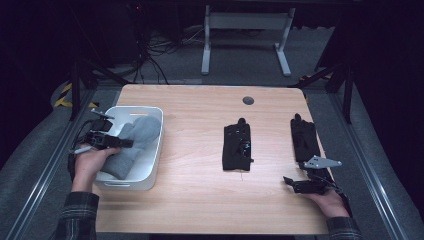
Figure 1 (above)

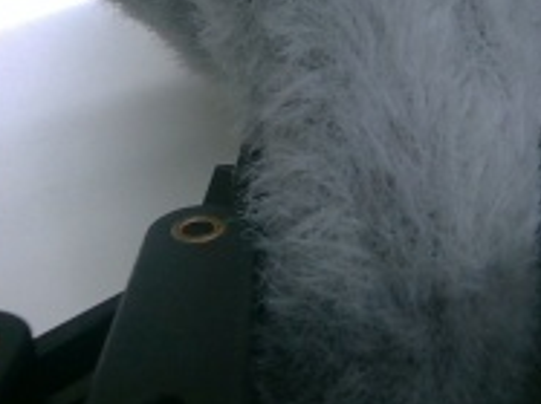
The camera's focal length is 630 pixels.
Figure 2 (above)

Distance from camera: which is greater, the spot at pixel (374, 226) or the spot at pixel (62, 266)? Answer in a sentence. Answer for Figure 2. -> The spot at pixel (62, 266) is the more distant one.
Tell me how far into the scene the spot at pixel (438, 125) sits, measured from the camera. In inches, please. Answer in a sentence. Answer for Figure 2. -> I'd say 3.0 in.
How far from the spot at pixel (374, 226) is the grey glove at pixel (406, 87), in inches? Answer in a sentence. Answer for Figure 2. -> It comes to 0.7 in.
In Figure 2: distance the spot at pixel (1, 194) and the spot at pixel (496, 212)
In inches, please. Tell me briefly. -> approx 5.1 in
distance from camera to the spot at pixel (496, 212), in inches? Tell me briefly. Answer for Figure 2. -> Close to 3.0 in.
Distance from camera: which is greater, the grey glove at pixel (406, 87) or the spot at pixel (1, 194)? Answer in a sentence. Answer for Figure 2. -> The spot at pixel (1, 194) is more distant.
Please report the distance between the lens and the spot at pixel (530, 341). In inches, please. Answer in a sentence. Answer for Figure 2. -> Its depth is about 3.0 in.
